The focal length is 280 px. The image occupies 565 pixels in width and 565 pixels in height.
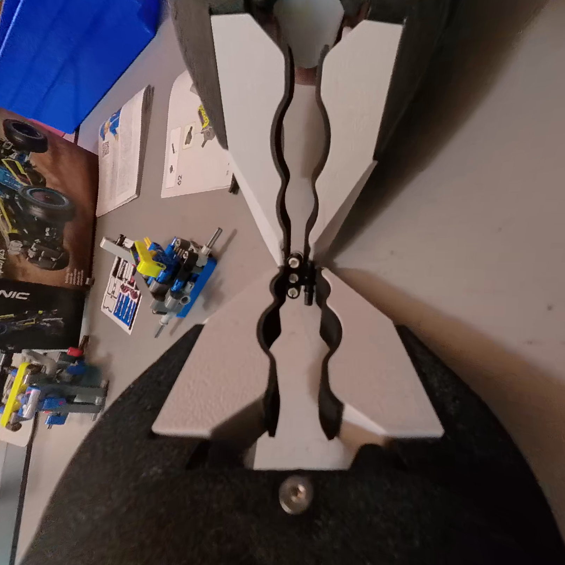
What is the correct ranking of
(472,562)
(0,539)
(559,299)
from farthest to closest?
(0,539), (559,299), (472,562)

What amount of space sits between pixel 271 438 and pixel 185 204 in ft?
0.67

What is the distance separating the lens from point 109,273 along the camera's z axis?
32.9 cm

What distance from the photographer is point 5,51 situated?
0.38 metres

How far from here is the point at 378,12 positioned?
0.316ft

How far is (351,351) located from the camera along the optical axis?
83 mm

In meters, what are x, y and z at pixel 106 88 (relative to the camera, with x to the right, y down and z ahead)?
(-0.250, -0.276, 0.441)

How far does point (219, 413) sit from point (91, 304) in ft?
1.13

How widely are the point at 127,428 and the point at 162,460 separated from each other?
1.3 centimetres

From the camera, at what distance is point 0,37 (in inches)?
18.72

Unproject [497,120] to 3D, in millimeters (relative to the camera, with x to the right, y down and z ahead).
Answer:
(92, -69, 120)

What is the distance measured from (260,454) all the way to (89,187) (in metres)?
0.39

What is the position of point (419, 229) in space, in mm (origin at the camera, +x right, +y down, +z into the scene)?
(64, -25, 130)

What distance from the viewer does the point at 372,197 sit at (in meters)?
0.15

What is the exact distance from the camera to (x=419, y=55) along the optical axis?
0.327 ft

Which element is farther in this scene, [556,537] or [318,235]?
[318,235]

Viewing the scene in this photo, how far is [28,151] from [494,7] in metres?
0.43

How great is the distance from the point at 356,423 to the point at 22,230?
15.50 inches

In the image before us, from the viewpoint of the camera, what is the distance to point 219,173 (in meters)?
0.23

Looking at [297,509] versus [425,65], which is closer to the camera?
[297,509]

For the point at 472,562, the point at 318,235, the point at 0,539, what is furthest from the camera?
the point at 0,539

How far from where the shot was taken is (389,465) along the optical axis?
0.06 m

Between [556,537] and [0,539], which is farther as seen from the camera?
[0,539]
